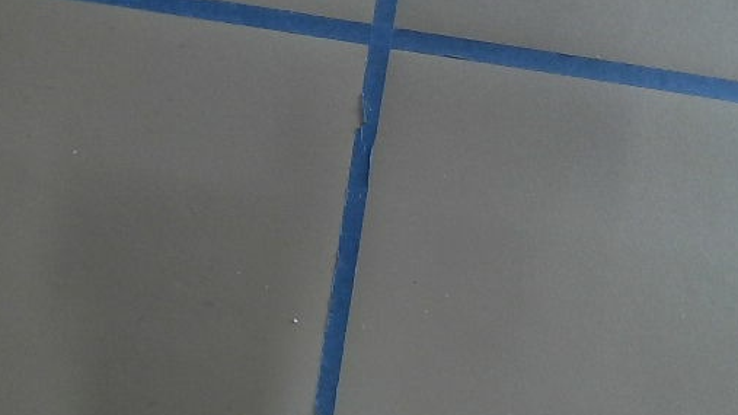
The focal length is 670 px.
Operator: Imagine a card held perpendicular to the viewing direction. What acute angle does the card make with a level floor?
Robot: about 1°
